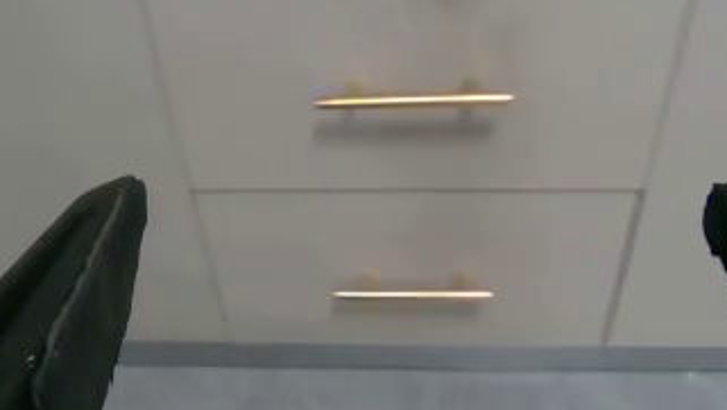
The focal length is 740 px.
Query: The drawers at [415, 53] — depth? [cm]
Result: 59.0 centimetres.
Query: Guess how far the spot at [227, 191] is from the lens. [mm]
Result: 703 millimetres.
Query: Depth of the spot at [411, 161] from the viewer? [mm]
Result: 665 millimetres.
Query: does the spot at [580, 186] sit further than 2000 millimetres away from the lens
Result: No.
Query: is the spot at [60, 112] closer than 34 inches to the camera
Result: Yes.
